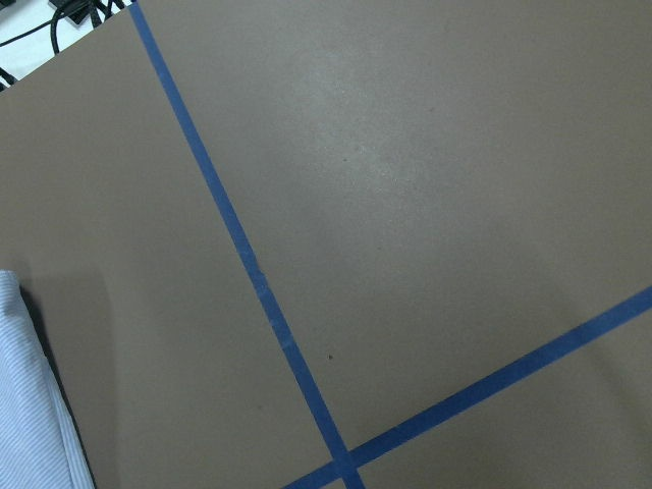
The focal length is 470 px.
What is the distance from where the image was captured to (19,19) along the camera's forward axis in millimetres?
575

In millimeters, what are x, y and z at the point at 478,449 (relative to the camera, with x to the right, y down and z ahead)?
(83, 114, 260)

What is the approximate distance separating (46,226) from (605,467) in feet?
1.34

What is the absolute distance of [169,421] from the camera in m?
0.31

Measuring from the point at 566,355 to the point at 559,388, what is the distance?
0.02m

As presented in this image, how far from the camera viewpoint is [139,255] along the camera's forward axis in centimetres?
34.3

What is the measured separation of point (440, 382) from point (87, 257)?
0.27 meters

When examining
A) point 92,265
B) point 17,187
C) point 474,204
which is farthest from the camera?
point 17,187

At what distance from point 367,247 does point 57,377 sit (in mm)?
237

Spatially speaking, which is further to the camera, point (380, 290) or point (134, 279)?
point (134, 279)

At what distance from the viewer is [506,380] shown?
0.27 m

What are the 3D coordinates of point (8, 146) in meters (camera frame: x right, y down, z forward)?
(-0.272, -0.083, 0.401)

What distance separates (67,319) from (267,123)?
0.669 feet

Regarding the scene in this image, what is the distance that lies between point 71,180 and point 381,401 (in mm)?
293

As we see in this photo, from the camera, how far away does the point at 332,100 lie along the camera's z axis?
33.6 centimetres

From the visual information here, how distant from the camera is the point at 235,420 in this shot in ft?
0.97

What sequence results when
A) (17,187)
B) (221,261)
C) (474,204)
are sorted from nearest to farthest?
(474,204) < (221,261) < (17,187)

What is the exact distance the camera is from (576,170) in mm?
284

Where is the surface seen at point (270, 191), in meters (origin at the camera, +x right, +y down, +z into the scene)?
(-0.040, -0.037, 0.331)

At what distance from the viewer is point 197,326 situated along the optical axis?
31.9cm

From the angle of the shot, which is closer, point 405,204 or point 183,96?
point 405,204

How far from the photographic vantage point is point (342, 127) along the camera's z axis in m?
0.33

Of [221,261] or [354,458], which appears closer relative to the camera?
[354,458]
